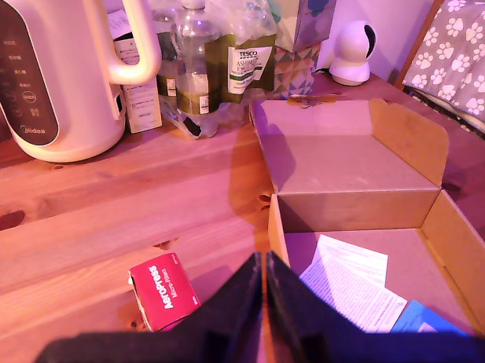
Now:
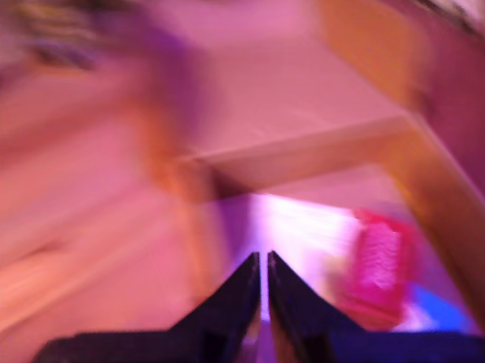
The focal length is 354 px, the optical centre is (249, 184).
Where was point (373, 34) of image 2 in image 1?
[415, 136]
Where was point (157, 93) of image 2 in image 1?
[251, 158]
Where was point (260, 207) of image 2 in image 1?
[319, 243]
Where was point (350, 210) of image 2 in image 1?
[388, 256]
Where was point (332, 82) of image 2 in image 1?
[382, 164]
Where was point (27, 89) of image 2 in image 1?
[164, 145]
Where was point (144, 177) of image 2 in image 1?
[237, 211]
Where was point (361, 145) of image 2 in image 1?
[401, 208]
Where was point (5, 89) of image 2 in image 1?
[150, 143]
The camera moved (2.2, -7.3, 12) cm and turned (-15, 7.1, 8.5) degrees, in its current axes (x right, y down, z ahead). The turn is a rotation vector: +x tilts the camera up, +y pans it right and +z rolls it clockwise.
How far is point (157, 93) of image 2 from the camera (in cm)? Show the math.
In image 1: (251, 158)
Lens distortion: small
Corrected for the turn = (251, 158) rotated by (15, -7.1, -8.5) degrees = (194, 64)
Parallax in x = 194 - 157 = 37 px
Pixels from centre = 194 - 249 = -55 px
Depth = (focal length × move right - pixels from centre × move ahead) / parallax = (354 × 2.2 - (-55) × 12) / 37 = (778.8 - (-660)) / 37 = 1438.8 / 37 = 38.9 cm
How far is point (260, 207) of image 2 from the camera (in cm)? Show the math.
In image 1: (319, 243)
Lens distortion: small
Corrected for the turn = (319, 243) rotated by (15, -7.1, -8.5) degrees = (275, 142)
Parallax in y = 142 - 207 = -65 px
Pixels from centre = 142 - 184 = -42 px
Depth = (focal length × move down - pixels from centre × move ahead) / parallax = (354 × (-7.3) - (-42) × 12) / (-65) = (-2584.2 - (-504)) / (-65) = -2080.2 / (-65) = 32.0 cm
